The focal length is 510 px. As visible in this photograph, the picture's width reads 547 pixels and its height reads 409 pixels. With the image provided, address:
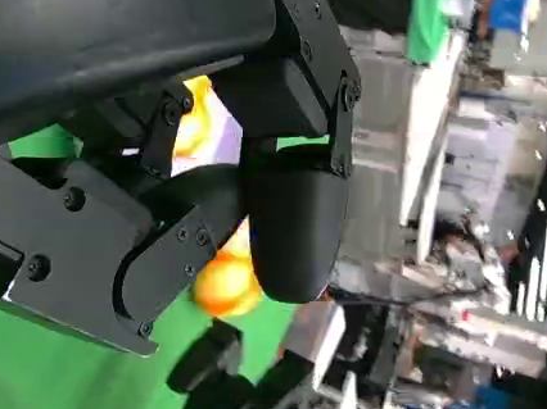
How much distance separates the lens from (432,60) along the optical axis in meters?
1.090

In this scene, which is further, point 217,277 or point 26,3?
point 217,277

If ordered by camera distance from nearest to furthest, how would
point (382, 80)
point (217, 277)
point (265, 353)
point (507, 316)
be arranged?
point (217, 277)
point (265, 353)
point (382, 80)
point (507, 316)

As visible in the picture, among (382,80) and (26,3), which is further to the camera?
(382,80)

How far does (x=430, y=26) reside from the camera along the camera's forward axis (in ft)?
3.407

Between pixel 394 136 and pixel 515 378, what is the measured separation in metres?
4.452

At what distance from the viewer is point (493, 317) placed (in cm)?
232.1

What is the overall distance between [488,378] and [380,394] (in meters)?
2.682

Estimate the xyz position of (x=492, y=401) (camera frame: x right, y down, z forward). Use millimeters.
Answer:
(2119, 1922, 4910)

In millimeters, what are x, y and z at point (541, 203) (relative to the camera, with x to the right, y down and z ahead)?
(2644, -13, 4919)

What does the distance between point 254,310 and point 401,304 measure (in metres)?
2.094

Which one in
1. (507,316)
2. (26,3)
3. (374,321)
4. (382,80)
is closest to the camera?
(26,3)

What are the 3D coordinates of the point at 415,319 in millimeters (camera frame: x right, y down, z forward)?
(840, 686, 3011)

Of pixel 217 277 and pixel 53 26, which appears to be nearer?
pixel 53 26

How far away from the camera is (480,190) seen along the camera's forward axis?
5080 mm

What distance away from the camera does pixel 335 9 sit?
3.605 feet

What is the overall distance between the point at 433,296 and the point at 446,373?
670mm

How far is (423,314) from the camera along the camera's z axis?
2.891 m

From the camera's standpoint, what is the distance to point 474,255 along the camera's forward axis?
237.9cm

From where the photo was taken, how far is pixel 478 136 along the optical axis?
483.8 cm

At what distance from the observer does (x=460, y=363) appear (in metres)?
2.893

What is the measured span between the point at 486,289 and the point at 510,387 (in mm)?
3253

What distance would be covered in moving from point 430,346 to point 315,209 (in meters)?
3.169
